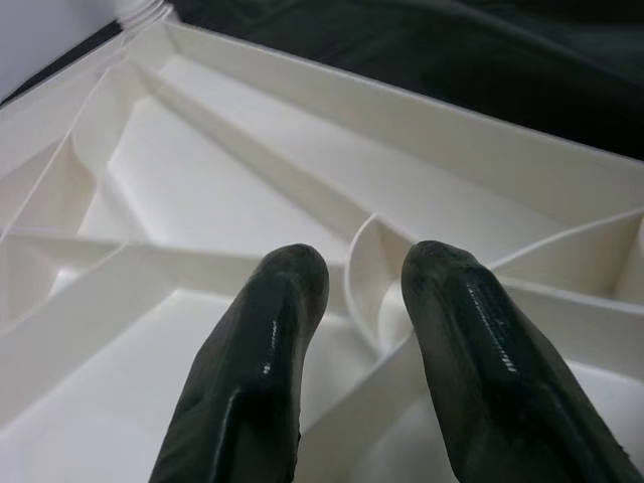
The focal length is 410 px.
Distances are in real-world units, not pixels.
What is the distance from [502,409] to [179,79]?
291 millimetres

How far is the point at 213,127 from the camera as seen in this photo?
0.234m

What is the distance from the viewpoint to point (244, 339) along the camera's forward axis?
6.2 centimetres

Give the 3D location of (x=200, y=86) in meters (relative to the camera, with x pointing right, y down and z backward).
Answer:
(-0.083, -0.103, -0.267)

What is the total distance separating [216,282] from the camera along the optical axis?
0.507ft

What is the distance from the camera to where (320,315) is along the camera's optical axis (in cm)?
9.6

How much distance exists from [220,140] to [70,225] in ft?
0.299

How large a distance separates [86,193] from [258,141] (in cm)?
11.1

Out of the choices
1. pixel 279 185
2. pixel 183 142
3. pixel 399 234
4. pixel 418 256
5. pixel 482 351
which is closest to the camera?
pixel 482 351

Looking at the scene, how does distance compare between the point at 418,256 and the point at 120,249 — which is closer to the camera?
the point at 418,256

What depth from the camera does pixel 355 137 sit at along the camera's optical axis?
0.193 meters

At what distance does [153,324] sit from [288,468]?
111mm

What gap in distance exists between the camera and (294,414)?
0.064m

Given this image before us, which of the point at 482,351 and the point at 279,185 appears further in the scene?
the point at 279,185

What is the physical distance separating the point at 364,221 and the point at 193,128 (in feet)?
0.510

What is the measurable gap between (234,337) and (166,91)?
26.6 cm

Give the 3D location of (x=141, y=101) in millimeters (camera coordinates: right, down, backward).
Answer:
(-136, -104, -298)

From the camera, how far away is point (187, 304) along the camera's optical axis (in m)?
0.158

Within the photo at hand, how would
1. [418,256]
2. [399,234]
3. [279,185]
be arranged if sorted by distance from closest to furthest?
1. [418,256]
2. [399,234]
3. [279,185]

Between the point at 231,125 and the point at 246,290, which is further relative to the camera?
the point at 231,125

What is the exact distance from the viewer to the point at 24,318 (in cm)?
15.1

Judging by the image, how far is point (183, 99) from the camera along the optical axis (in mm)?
263

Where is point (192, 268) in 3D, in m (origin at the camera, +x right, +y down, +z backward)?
(-0.052, 0.010, -0.159)
